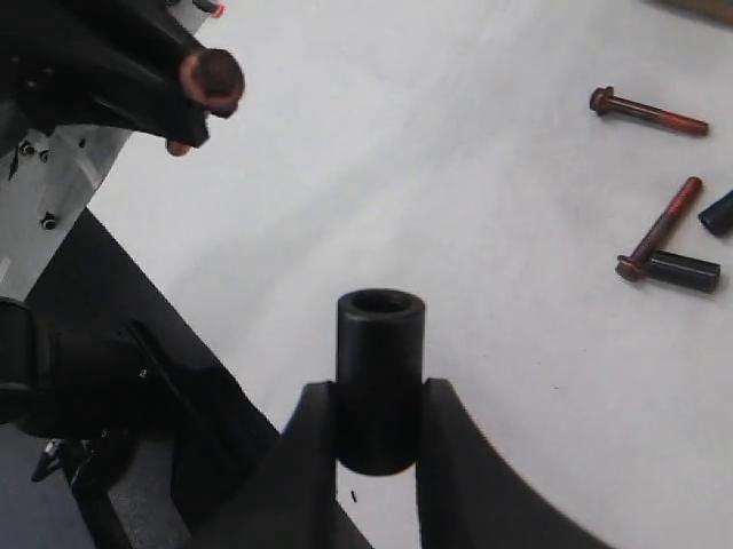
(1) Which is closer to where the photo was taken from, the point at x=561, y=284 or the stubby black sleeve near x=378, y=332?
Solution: The stubby black sleeve near x=378, y=332.
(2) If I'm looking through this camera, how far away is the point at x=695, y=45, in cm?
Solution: Somewhere near 37.6 centimeters.
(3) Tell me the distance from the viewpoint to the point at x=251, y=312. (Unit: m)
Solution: Roughly 0.525 meters from the viewpoint.
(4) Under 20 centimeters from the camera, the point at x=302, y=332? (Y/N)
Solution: N
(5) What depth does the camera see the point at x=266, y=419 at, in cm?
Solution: Around 47.8 centimeters.
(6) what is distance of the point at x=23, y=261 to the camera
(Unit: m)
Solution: Its depth is about 2.492 meters.
